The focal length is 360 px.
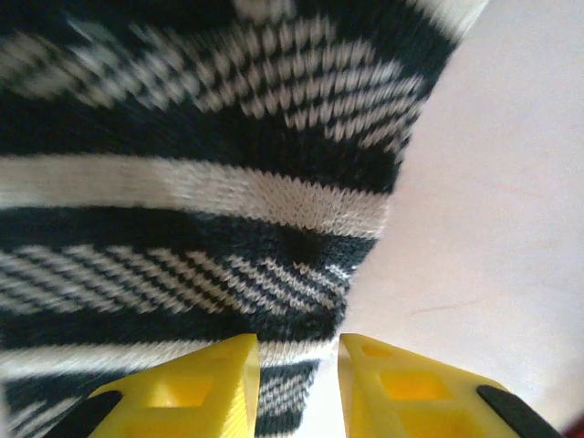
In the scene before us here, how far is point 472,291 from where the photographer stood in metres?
0.122

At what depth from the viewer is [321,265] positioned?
9.3 cm

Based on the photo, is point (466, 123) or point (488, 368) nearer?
point (466, 123)

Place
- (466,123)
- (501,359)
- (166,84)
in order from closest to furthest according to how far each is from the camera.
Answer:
(166,84) → (466,123) → (501,359)

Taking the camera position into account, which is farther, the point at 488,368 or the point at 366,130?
the point at 488,368

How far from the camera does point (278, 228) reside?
85mm

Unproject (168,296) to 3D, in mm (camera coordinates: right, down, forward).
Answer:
(-30, 18, 85)

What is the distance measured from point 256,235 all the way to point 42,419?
7.4cm

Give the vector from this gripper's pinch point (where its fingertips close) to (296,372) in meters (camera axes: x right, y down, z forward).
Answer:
(0.000, 0.012, 0.016)

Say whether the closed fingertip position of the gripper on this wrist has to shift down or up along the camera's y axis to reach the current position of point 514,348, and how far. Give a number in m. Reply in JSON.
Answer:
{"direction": "down", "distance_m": 0.019}

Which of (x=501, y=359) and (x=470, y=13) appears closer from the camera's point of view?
(x=470, y=13)

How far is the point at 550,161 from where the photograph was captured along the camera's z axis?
0.102 metres

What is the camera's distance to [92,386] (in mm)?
90

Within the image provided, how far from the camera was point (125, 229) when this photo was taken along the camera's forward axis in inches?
2.98

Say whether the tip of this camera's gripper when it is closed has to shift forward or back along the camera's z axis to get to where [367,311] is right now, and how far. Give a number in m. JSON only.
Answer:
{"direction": "forward", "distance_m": 0.020}

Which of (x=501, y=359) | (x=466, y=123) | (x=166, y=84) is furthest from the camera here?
(x=501, y=359)

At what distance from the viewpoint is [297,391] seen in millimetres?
116

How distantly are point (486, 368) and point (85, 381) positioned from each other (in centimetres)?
14.8

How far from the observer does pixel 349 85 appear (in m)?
0.073

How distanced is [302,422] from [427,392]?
7.8cm

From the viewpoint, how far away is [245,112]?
7.2cm

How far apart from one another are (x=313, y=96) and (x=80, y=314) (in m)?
0.070

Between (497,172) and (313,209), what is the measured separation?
0.055 m

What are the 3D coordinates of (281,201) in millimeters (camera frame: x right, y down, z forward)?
(-3, -4, 83)

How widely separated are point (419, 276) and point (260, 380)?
58mm

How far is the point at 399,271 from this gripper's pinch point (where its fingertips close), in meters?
0.039

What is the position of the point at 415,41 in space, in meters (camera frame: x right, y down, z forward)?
(0.025, -0.036, 0.072)
